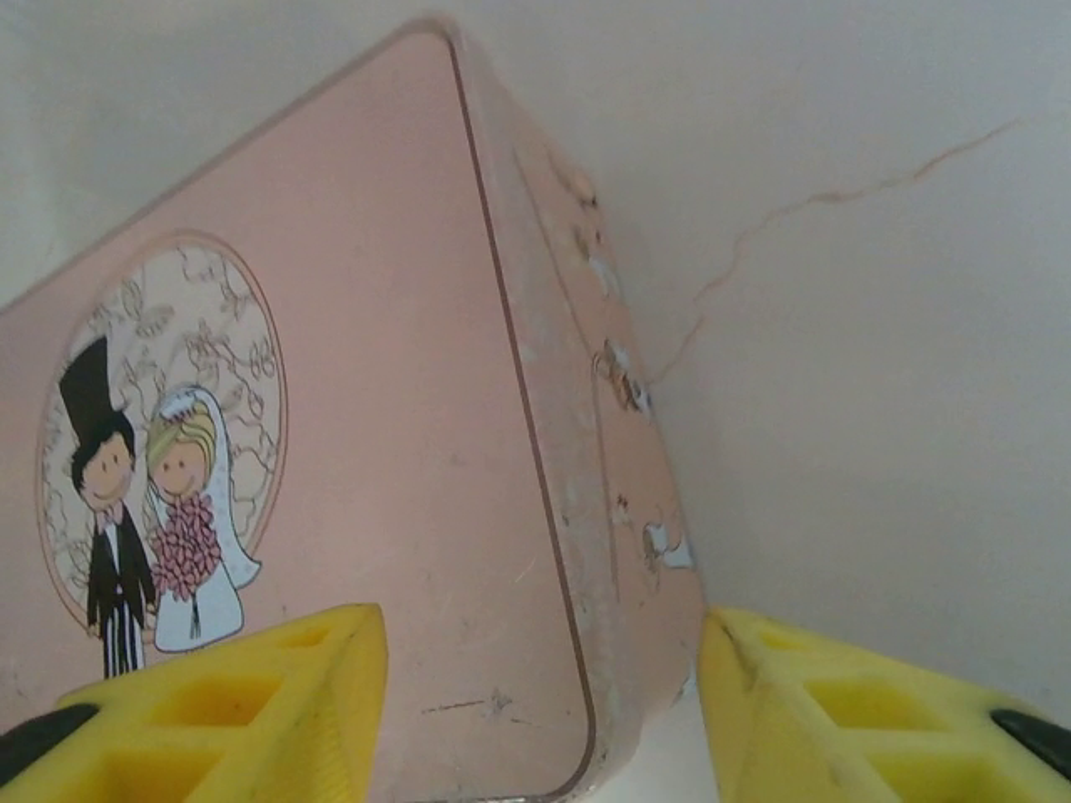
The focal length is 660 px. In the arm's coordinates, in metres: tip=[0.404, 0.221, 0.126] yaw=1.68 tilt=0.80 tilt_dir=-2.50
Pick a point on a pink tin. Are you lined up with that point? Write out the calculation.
Pink tin: at (358, 343)
Where the gripper would land, going straight down: (631, 610)
Error right in the picture ~ -0.064 m
Error up in the picture ~ 0.059 m
Picture right, in the arm's axes = (cos(yaw), sin(yaw)) = (cos(1.68), sin(1.68)) = (-0.109, 0.994)
Picture up, in the arm's axes = (-sin(yaw), cos(yaw)) = (-0.994, -0.109)
Move = error right * picture right + error up * picture up = -0.064 * (-0.109, 0.994) + 0.059 * (-0.994, -0.109) = (-0.052, -0.070) m
Target = tip + move = (0.404, 0.221) + (-0.052, -0.070) = (0.352, 0.151) m
Distance to move = sqrt((-0.052)**2 + (-0.070)**2) = 0.087 m
Lined up (within 0.02 m)? 0.087 >= 0.02, so no
